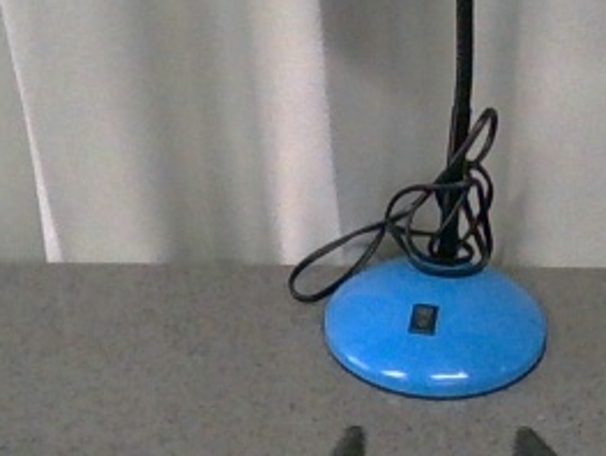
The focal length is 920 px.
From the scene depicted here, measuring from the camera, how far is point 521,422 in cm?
50.5

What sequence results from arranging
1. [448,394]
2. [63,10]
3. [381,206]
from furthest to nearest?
[381,206] → [63,10] → [448,394]

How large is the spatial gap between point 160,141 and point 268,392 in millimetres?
199

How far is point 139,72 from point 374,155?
166 mm

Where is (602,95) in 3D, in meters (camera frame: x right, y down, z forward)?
(0.192, -0.085, 0.580)

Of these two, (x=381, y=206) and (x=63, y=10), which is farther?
(x=381, y=206)

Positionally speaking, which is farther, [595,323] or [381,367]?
[595,323]

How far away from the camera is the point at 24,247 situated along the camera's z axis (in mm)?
694

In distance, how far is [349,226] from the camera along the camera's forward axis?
2.103 ft

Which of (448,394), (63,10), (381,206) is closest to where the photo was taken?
(448,394)

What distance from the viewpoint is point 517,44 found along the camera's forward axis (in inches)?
22.45

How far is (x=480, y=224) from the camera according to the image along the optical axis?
23.63 inches

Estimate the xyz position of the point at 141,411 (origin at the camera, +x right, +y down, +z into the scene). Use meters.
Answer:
(-0.091, 0.104, 0.523)

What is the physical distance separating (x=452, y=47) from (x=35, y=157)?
0.288 meters

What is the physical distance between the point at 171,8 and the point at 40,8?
0.082 meters

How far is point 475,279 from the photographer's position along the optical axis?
577 millimetres

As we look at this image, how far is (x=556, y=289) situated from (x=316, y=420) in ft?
0.692

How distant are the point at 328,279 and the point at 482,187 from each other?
0.421 ft

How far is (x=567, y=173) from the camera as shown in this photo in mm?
612

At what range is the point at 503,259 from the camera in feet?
2.149

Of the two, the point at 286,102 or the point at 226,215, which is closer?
the point at 286,102

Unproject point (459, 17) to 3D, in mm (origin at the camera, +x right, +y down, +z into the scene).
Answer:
(89, -119, 519)

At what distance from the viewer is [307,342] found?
0.577 m
